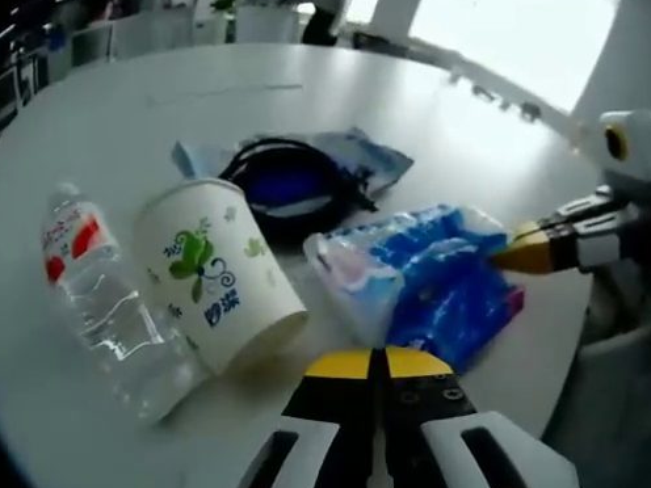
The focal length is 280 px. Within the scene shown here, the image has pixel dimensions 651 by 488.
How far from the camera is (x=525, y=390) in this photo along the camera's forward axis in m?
0.138

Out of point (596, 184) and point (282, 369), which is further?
point (596, 184)

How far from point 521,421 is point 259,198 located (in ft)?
0.826

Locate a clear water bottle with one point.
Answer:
(108,305)

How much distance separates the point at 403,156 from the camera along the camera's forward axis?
0.903 feet

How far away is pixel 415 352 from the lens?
10.4cm

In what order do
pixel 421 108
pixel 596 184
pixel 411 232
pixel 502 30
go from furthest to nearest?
pixel 502 30 → pixel 596 184 → pixel 421 108 → pixel 411 232

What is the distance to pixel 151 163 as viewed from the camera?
9.33 inches

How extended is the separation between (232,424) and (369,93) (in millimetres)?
587

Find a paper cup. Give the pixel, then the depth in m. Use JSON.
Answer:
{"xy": [215, 272], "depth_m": 0.105}

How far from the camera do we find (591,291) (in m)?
0.216

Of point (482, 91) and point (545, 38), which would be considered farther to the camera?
point (545, 38)

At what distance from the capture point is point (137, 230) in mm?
116

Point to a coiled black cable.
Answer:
[295, 183]

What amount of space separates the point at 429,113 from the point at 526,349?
51.7 cm

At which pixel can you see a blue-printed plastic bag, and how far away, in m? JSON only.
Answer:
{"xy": [364, 155], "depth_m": 0.285}

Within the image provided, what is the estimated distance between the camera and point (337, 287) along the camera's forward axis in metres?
0.137

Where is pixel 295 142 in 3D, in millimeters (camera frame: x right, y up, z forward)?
(-29, 92, 242)

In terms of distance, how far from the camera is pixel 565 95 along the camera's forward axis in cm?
125.0

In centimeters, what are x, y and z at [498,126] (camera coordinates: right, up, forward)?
(48.7, 34.0, 63.7)

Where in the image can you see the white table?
(93, 130)

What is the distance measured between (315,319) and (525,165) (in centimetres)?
54.5

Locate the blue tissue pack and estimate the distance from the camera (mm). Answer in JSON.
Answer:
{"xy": [431, 278], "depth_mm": 152}
